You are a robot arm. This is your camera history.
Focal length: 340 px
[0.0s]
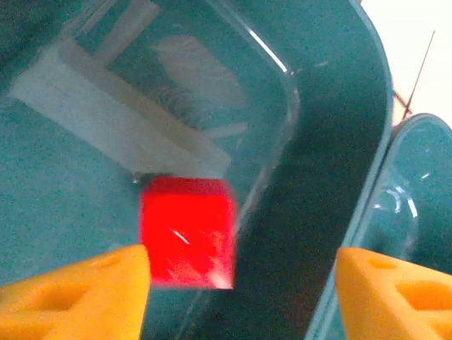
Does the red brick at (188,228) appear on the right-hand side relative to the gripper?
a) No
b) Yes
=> a)
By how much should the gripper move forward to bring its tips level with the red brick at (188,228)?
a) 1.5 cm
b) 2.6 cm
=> b)
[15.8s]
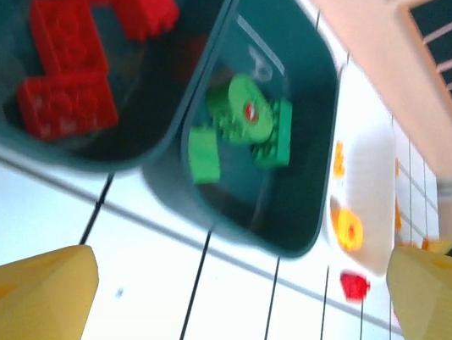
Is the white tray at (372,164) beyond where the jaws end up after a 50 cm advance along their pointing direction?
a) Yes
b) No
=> b)
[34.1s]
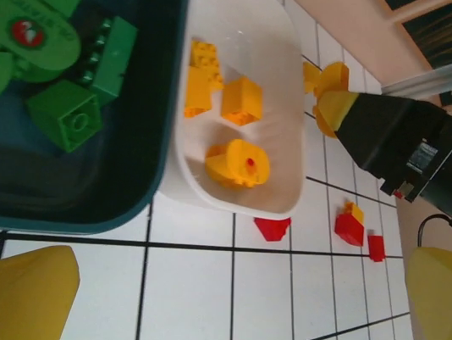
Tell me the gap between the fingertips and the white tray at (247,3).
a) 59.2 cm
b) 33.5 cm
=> b)
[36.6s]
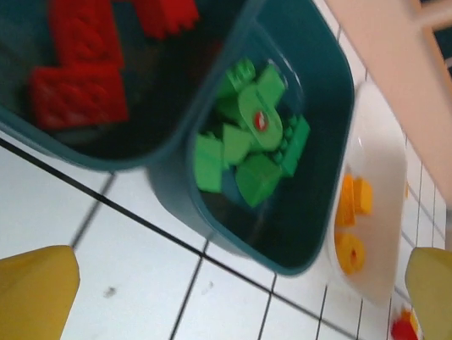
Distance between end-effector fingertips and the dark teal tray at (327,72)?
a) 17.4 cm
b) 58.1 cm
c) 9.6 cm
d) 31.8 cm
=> d)
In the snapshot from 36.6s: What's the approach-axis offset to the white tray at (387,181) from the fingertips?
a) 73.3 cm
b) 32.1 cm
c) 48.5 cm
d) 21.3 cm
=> b)
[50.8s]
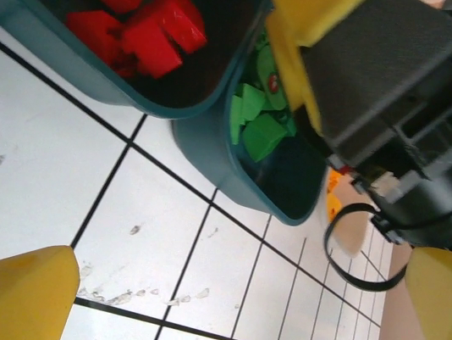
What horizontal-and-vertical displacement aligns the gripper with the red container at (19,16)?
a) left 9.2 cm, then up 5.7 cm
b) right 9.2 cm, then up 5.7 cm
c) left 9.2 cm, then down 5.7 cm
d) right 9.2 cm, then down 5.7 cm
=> a)
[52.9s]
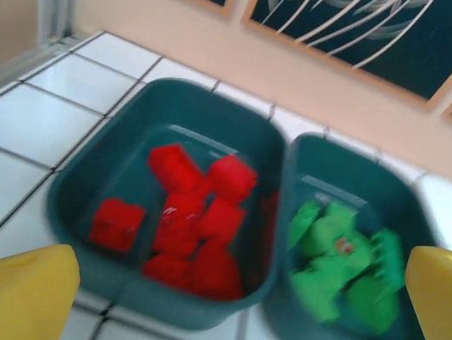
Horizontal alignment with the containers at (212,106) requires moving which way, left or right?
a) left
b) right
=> a)
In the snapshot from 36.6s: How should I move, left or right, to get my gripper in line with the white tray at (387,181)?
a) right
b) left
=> a)
